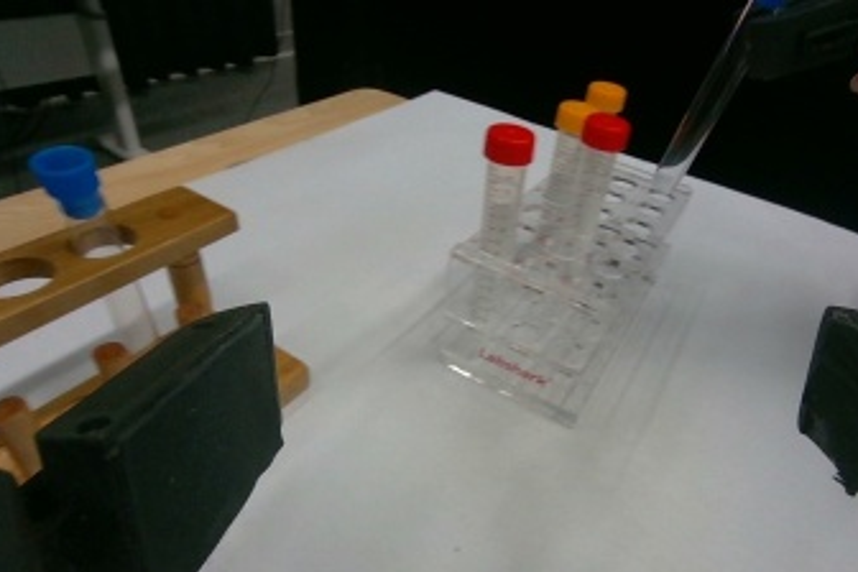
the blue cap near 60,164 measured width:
0.6 inches.
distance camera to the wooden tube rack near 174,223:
8.6 inches.
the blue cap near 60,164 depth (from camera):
6.9 inches.
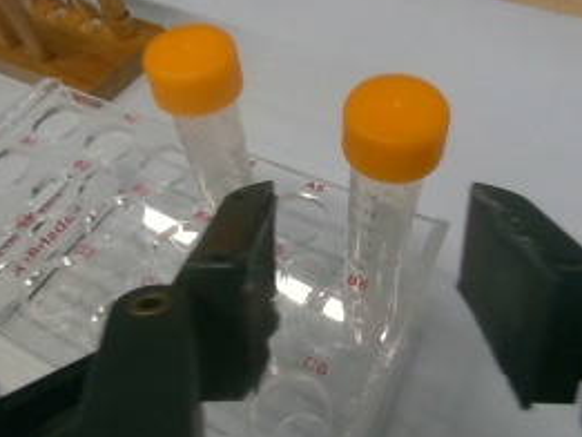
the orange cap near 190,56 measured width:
0.8 inches.
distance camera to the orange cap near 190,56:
4.1 inches.
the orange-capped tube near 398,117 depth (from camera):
3.6 inches.
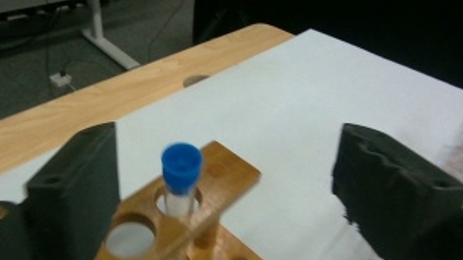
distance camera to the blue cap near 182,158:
5.2 inches.
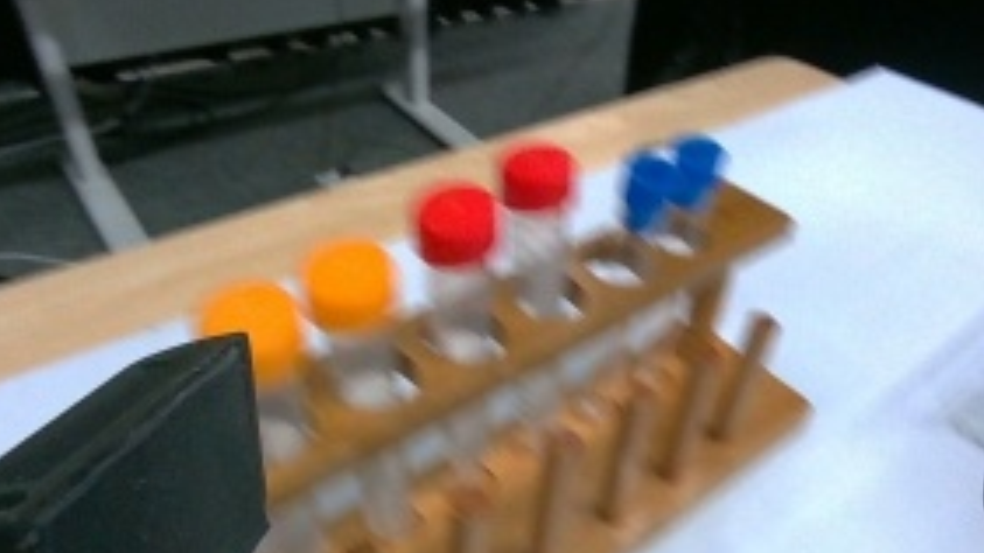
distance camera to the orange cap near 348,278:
6.5 inches.
